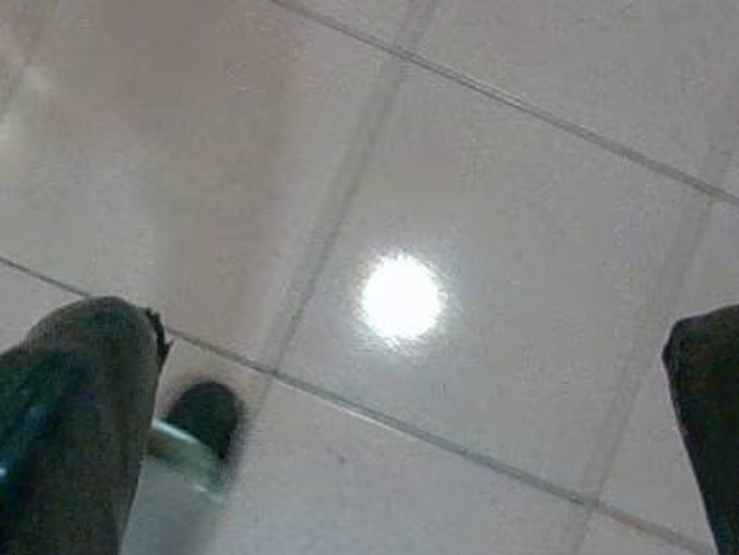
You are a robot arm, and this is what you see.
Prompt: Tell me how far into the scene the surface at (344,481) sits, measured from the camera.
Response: around 63 cm

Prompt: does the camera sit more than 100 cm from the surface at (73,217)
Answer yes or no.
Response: no

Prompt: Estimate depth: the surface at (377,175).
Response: around 66 cm

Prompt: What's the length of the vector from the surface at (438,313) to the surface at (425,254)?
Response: around 5 cm

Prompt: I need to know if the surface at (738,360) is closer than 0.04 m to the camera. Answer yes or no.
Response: no

